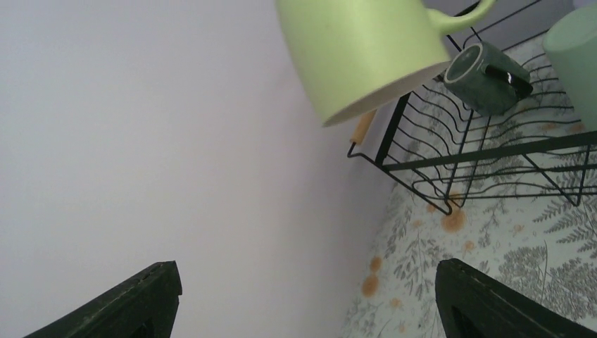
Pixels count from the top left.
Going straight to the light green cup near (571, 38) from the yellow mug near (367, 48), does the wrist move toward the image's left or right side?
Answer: Right.
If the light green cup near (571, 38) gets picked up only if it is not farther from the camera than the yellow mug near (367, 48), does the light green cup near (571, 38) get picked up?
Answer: No.
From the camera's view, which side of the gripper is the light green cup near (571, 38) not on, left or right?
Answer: Left.
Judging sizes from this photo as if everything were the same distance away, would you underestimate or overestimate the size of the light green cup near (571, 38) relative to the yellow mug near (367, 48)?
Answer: Underestimate.
